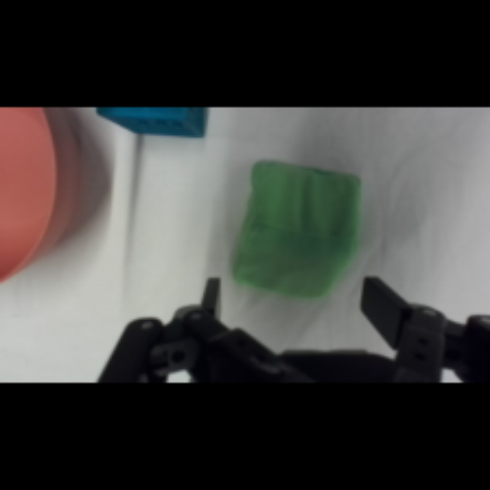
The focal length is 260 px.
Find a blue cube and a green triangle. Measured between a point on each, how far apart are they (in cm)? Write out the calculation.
Blue cube: at (154, 121), depth: about 16.7 cm
Green triangle: at (298, 230), depth: about 17.0 cm
Offset across the image: about 11.5 cm
Depth offset = 17.0 - 16.7 = 0.3 cm
Straight-line distance = sqrt(offset across the image^2 + depth offset^2) = sqrt(11.5^2 + 0.3^2) = 11.5 cm
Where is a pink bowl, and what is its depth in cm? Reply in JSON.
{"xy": [27, 187], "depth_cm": 22.0}
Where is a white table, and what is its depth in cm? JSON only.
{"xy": [438, 187], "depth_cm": 20.4}
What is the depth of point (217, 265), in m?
0.225
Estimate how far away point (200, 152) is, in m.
0.209
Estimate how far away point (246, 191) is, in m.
0.212
